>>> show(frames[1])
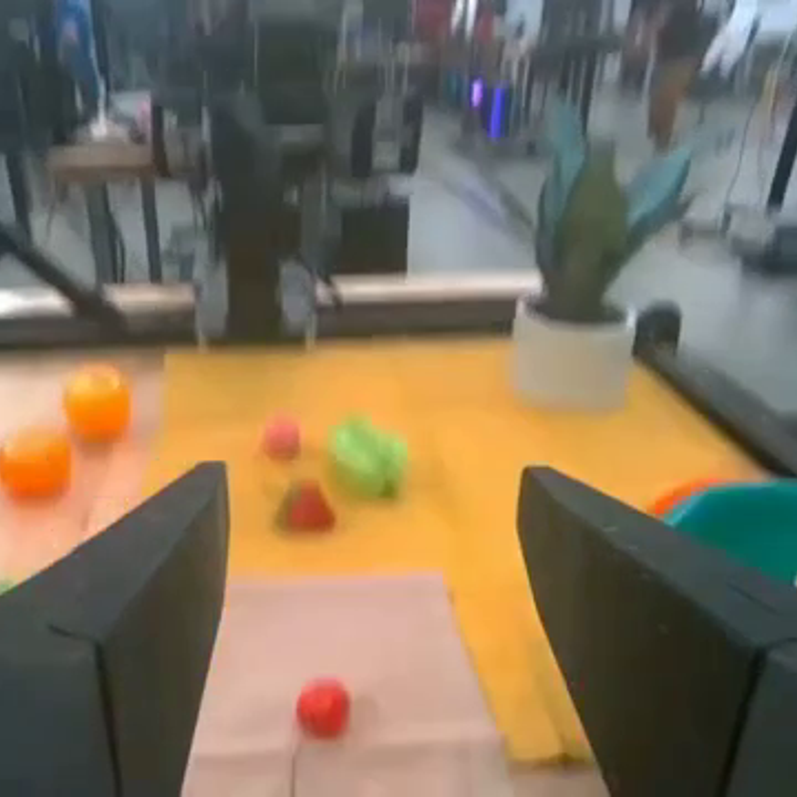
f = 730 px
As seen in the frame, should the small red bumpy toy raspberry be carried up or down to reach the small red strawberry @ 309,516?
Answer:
up
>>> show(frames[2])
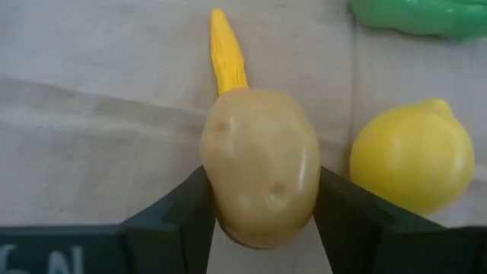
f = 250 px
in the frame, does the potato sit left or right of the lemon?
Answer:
left
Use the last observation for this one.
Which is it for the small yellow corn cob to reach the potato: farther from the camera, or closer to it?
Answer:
closer
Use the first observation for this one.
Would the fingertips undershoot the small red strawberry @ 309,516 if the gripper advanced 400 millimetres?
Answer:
no
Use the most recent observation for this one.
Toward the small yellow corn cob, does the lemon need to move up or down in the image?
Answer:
up
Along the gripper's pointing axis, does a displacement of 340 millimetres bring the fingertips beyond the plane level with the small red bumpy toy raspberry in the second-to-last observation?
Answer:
yes
